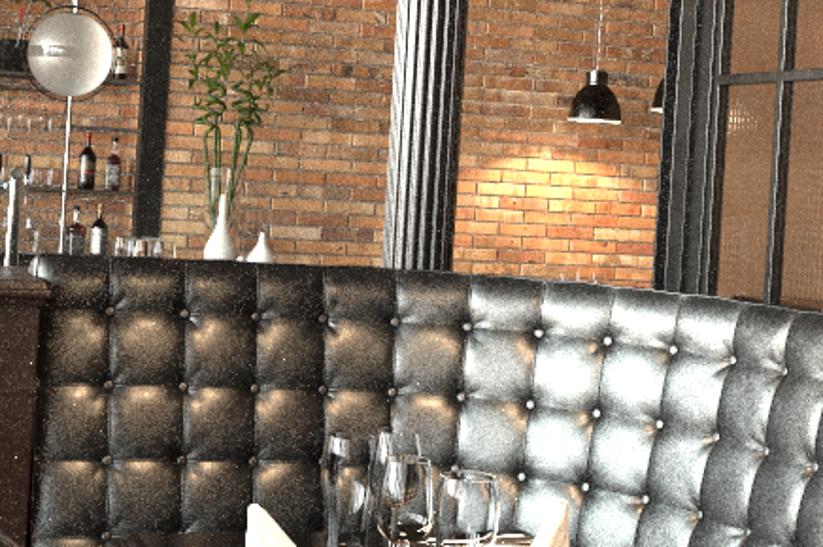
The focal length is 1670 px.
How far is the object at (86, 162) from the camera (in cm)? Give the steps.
Edges: (88, 134), (85, 191)
Physical size ≈ 29.0 cm
Size in pixels = √((88 - 85)² + (191 - 134)²) = 57 px
Distance = focal length × physical size / size in pixels = 1670 × 29.0 / 57 = 849.6 cm
